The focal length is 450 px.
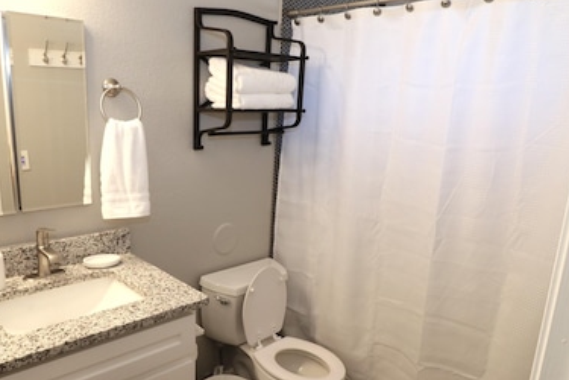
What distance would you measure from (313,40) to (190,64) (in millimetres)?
664

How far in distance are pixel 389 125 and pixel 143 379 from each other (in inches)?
57.2

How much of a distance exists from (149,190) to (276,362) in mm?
983

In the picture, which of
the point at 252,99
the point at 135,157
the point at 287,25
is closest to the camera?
the point at 135,157

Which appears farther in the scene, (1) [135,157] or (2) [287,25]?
(2) [287,25]

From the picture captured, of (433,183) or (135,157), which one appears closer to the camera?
(135,157)

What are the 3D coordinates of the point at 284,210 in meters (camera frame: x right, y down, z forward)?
(-0.01, 0.11, 2.43)

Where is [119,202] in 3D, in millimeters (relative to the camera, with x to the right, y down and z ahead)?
(-614, 48, 1597)

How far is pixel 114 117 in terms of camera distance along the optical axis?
1684 millimetres

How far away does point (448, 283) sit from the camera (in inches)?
78.6

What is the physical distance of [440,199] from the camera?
1.97 m

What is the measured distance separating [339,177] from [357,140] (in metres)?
0.19

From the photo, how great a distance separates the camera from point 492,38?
6.00 feet

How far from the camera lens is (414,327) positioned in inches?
82.1

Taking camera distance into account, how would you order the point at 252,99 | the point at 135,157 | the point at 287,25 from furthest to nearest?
the point at 287,25, the point at 252,99, the point at 135,157

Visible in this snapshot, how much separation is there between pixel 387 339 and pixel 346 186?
0.74 meters

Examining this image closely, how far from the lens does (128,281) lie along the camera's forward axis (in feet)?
4.98

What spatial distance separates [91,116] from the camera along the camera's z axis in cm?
161

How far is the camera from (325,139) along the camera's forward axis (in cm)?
228

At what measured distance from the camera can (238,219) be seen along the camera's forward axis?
2263 millimetres

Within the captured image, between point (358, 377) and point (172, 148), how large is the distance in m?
1.46

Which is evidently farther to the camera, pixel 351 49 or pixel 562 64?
pixel 351 49

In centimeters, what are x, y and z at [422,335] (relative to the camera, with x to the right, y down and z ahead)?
(59, 64, 206)
